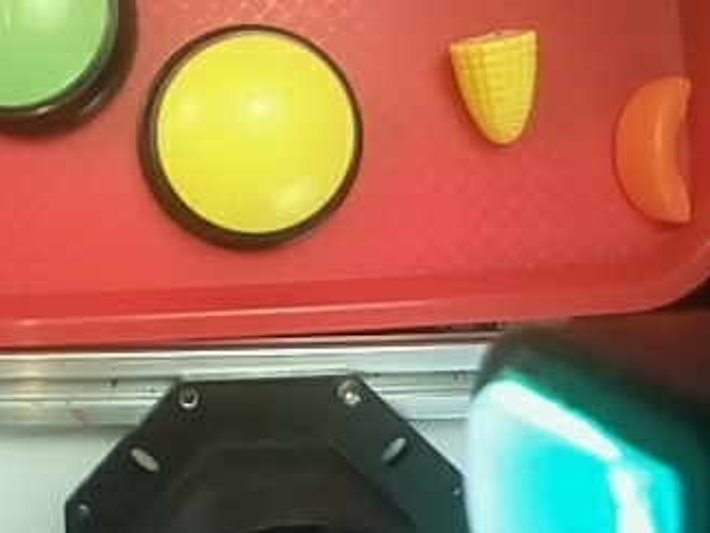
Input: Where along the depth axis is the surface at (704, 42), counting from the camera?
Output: approximately 33.4 centimetres
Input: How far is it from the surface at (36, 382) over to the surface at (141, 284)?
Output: approximately 6.1 centimetres
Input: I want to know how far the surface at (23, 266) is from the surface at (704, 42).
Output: approximately 31.3 centimetres
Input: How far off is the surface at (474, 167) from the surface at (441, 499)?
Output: approximately 13.7 centimetres
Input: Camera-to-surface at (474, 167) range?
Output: approximately 32.6 centimetres
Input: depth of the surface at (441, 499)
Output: approximately 30.2 centimetres
